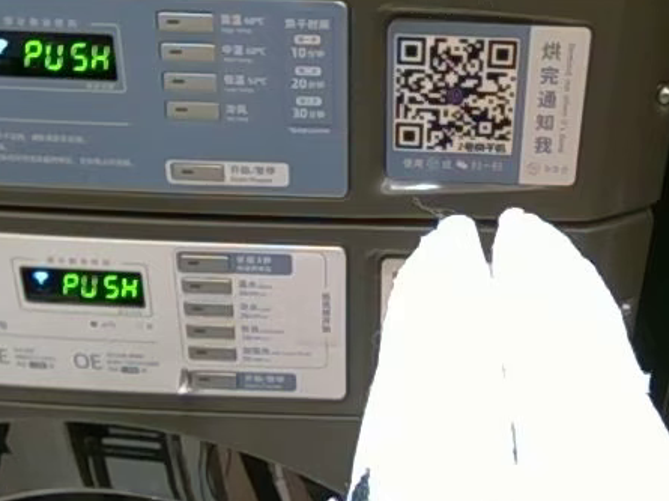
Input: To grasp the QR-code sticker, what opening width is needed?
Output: ~99mm
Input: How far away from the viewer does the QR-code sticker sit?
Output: ~496mm
